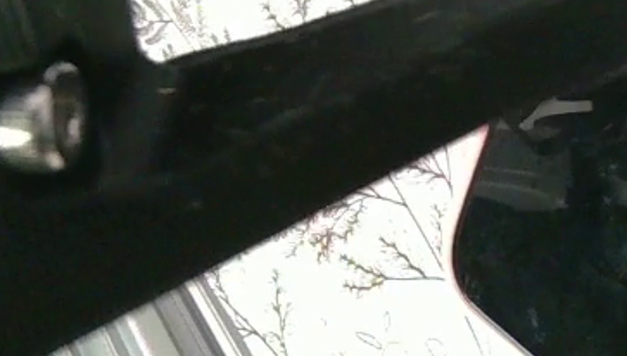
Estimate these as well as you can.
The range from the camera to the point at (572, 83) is 59 millimetres.
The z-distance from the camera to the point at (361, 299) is 185 millimetres.
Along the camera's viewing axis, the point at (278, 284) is 211 millimetres out.
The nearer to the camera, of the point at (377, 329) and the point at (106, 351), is the point at (377, 329).
